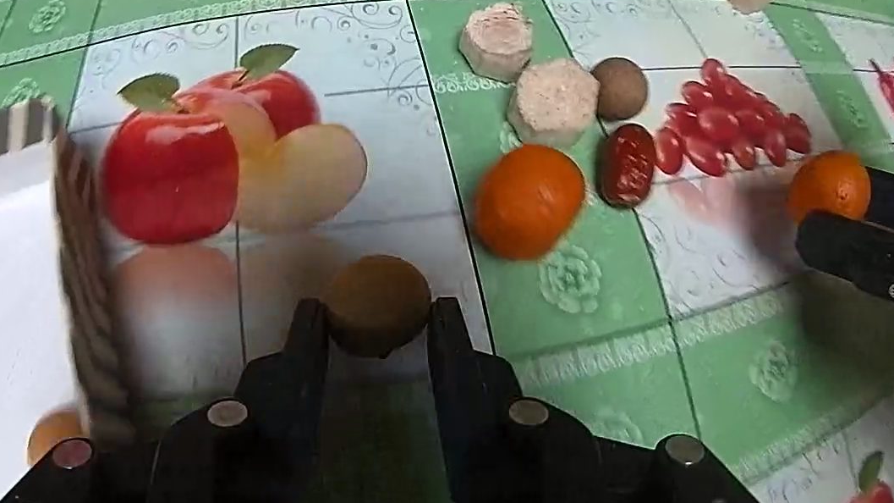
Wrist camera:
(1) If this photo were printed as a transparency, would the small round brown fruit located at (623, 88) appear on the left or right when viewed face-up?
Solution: right
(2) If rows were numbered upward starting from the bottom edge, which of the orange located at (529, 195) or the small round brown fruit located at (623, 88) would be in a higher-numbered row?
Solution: the small round brown fruit
